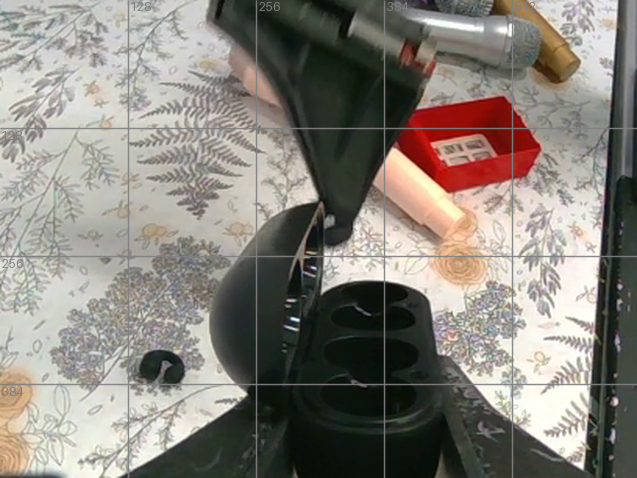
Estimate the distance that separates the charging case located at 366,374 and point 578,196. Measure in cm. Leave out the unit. 48.9
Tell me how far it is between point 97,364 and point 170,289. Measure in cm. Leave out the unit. 6.8
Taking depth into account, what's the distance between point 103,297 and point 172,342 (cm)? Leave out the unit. 5.6
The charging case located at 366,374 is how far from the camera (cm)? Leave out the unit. 11.7
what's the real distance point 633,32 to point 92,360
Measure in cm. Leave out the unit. 63.5
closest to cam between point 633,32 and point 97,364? point 97,364
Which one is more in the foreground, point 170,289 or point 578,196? point 170,289
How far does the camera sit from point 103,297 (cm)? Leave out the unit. 44.6
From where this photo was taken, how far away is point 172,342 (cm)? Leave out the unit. 43.2
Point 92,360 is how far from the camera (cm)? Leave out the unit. 41.9
